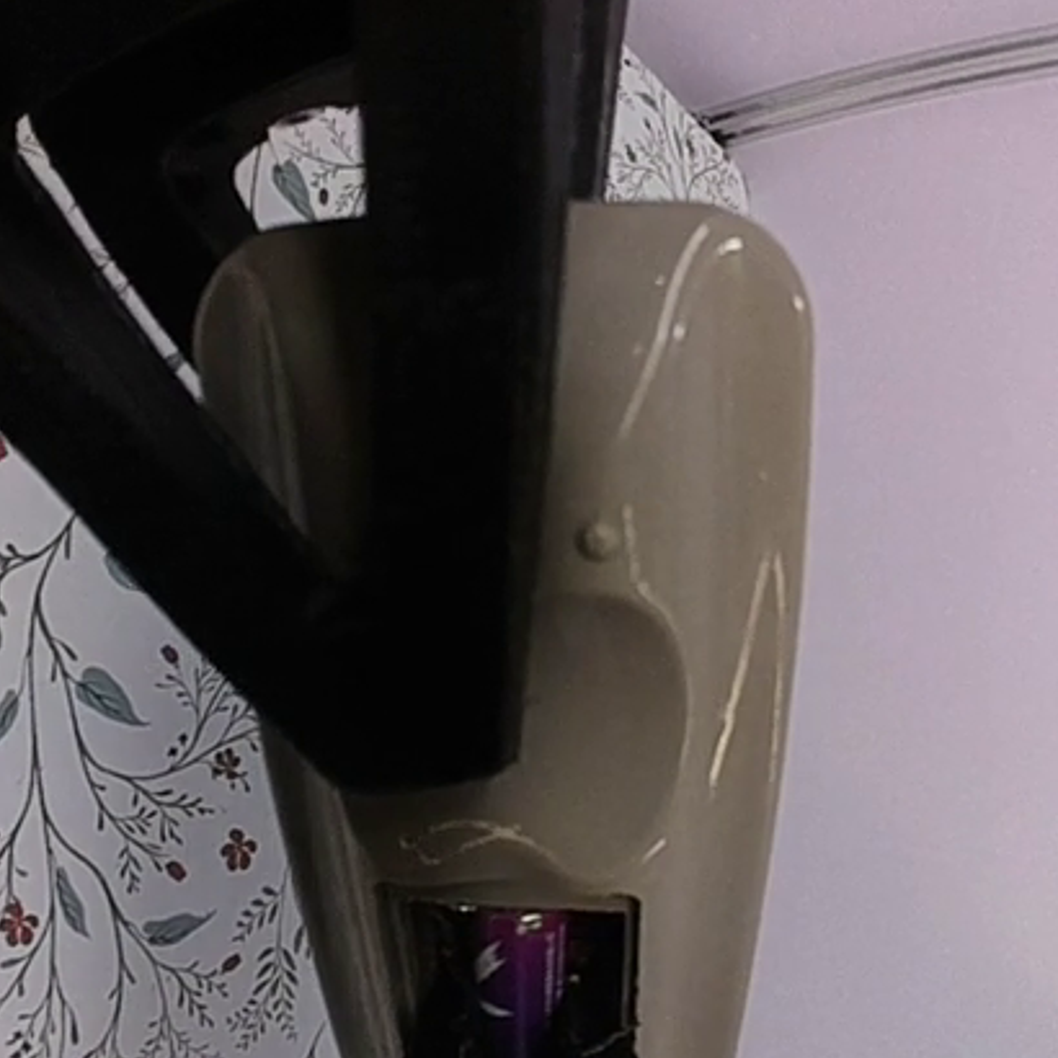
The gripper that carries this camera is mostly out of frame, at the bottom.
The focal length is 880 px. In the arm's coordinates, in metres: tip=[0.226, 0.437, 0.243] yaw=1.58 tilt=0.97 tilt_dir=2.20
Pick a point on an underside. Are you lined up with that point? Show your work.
Underside: pixel (692, 514)
Where the gripper would land if lowered straight down: (516, 1009)
Error right in the picture ≈ -0.019 m (measured in the arm's xy plane; from this camera angle, the point appears right of the landing spot)
Error up in the picture ≈ 0.053 m
Picture right, in the arm's axes = (cos(yaw), sin(yaw)) = (cos(1.58), sin(1.58)) = (-0.009, 1.000)
Picture up, in the arm's axes = (-sin(yaw), cos(yaw)) = (-1.000, -0.009)
Move = error right × picture right + error up × picture up = -0.019 × (-0.009, 1.000) + 0.053 × (-1.000, -0.009) = (-0.053, -0.019) m
New position = tip + move = (0.226, 0.437) + (-0.053, -0.019) = (0.173, 0.418) m
Length of the move = √((-0.053)² + (-0.019)²) = 0.056 m
Lined up (within 0.02 m)? 0.056 ≥ 0.02, so no
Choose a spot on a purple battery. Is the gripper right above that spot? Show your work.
Purple battery: pixel (525, 992)
Where the gripper would land if lowered straight down: (516, 1009)
Error right in the picture ≈ -0.011 m
Error up in the picture ≈ 0.009 m
Picture right, in the arm's axes = (cos(yaw), sin(yaw)) = (cos(1.58), sin(1.58)) = (-0.009, 1.000)
Picture up, in the arm's axes = (-sin(yaw), cos(yaw)) = (-1.000, -0.009)
Move = error right × picture right + error up × picture up = -0.011 × (-0.009, 1.000) + 0.009 × (-1.000, -0.009) = (-0.009, -0.011) m
New position = tip + move = (0.226, 0.437) + (-0.009, -0.011) = (0.217, 0.426) m
Length of the move = √((-0.009)² + (-0.011)²) = 0.014 m
Lined up (within 0.02 m)? 0.014 < 0.02, so yes
